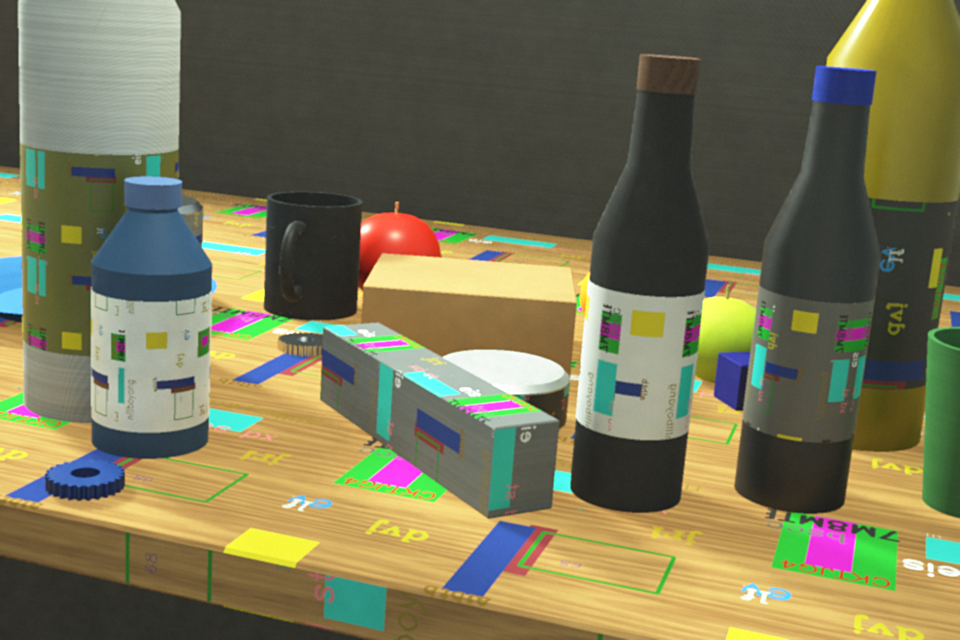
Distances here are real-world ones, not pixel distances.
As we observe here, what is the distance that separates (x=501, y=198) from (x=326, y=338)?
2.274 feet

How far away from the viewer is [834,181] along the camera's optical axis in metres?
0.666

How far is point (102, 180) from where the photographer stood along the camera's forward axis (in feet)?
2.366

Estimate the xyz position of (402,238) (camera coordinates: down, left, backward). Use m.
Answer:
(-0.066, 0.063, -1.063)

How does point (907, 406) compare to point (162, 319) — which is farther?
point (907, 406)

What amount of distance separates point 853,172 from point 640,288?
126 millimetres

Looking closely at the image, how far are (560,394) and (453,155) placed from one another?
744 mm

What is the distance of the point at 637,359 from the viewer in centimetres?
65.9

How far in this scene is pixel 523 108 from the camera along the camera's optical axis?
4.747ft

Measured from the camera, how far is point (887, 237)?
30.41 inches

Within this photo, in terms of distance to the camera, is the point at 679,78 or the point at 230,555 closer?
the point at 230,555

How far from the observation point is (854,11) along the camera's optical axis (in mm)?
1319

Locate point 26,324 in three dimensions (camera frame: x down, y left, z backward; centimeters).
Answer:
(0.3, 26.2, -75.7)

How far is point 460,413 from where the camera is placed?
67.3 cm

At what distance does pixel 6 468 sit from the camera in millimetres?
677

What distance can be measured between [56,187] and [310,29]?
2.715ft

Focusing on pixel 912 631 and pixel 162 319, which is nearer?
pixel 912 631
